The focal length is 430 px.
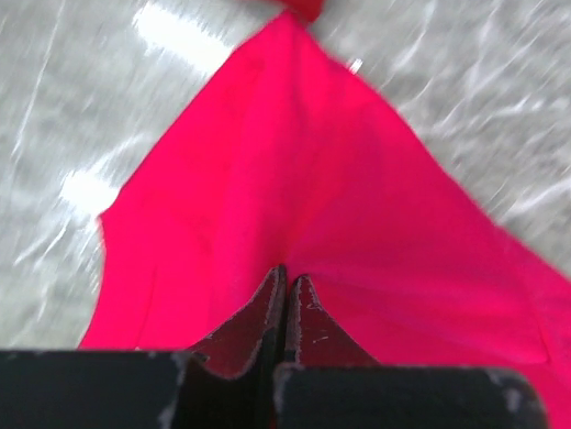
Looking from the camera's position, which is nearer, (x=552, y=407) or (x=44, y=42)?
(x=44, y=42)

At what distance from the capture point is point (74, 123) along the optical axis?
0.227 meters

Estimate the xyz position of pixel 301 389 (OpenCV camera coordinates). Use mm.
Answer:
(1, 13, 32)

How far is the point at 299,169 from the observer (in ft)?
0.721

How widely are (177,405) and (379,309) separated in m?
0.214

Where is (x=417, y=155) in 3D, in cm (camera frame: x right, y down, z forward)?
(7.2, -3.2, 23.0)

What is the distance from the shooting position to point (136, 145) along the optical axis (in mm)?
230

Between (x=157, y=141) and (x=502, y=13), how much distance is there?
192 mm

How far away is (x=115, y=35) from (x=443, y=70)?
0.168 metres

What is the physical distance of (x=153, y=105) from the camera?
0.226 meters

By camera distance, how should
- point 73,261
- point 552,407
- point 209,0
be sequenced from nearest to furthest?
point 209,0 < point 73,261 < point 552,407

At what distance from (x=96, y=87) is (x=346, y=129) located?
129 mm

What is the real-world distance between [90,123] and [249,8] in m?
0.100

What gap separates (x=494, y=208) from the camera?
0.794 ft

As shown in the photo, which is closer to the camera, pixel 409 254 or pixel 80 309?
pixel 409 254

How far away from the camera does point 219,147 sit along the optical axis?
0.228 m

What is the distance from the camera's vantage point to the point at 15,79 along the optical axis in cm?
22.2

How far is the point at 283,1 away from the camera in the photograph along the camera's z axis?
18.1 cm

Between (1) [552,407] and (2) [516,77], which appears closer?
(2) [516,77]

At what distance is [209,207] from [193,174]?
1.9 cm

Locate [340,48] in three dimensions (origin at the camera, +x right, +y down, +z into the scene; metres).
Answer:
(0.029, -0.085, 0.222)

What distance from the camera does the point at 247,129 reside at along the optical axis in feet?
0.734

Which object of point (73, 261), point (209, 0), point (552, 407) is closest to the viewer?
point (209, 0)
